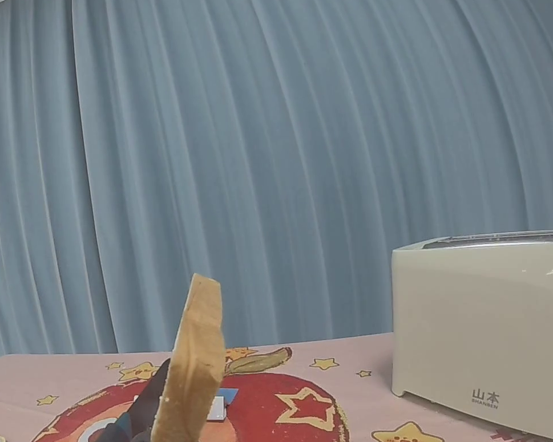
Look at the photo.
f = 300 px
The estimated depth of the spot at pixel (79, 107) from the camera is 42 in.
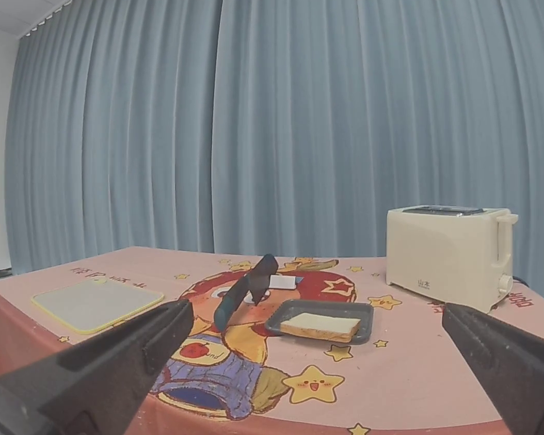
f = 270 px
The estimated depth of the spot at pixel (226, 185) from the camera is 55 in.
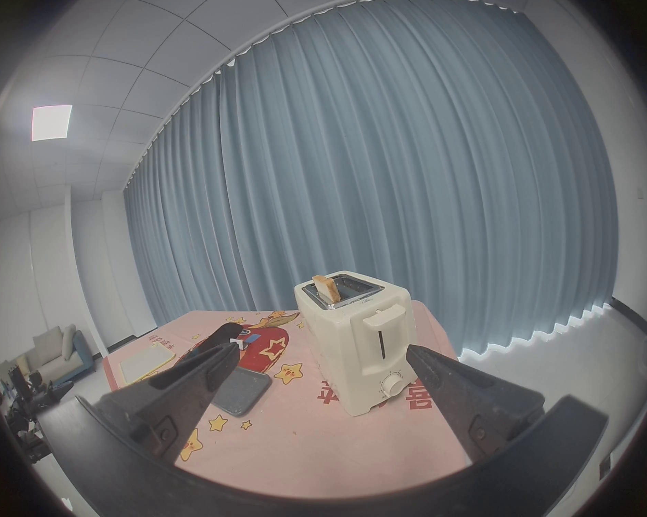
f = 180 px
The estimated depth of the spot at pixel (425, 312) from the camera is 17 in.
